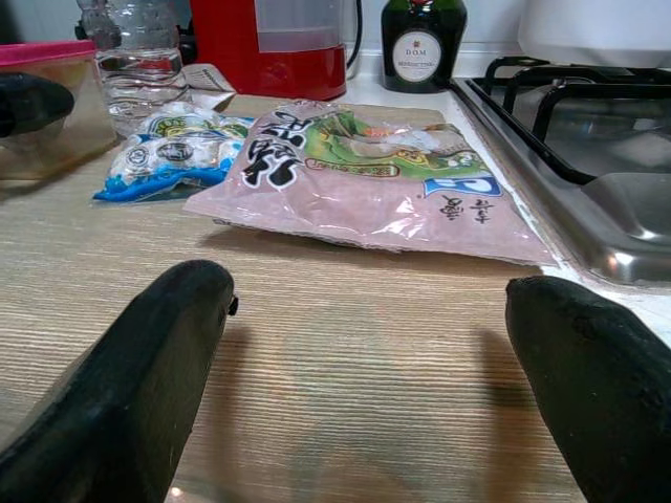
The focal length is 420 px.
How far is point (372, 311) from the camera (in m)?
0.131
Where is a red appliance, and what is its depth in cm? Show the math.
Location: (276, 47)
Edge pixels: (198, 50), (344, 50)
Span in pixels = 344 - 198 = 146 px
Real span ≈ 15.0 cm
Distance = focal length * real span / span in pixels = 420 * 15.0 / 146 = 43.2 cm
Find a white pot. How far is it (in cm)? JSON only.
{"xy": [585, 31], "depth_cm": 35.1}
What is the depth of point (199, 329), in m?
0.081
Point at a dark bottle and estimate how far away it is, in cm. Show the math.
Location: (423, 30)
Edge pixels: (383, 46), (458, 46)
Span in pixels = 458 - 383 = 75 px
Real span ≈ 8.4 cm
Distance = focal length * real span / span in pixels = 420 * 8.4 / 75 = 47.0 cm
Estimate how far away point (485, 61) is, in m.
0.547
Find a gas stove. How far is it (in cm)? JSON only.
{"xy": [581, 177], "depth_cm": 20.9}
